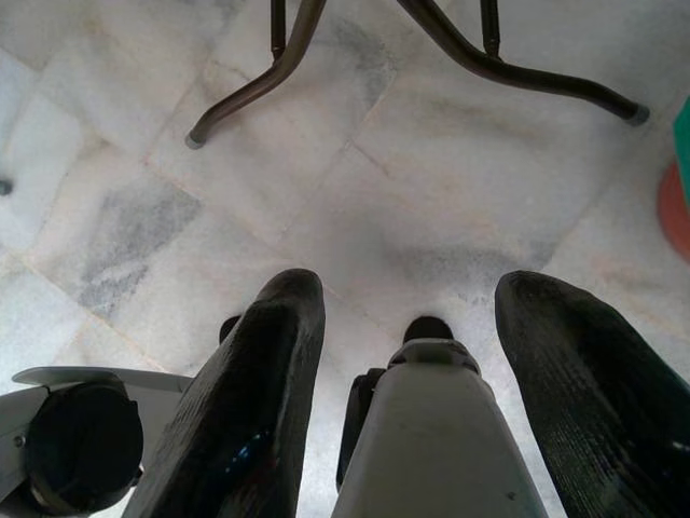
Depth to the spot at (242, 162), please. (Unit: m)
0.678 m

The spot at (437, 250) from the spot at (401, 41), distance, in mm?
315 mm

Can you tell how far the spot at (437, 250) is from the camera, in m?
0.613 m

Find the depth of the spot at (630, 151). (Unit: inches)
22.7 in

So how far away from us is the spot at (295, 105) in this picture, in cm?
66.6 cm

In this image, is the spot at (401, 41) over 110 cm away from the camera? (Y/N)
N

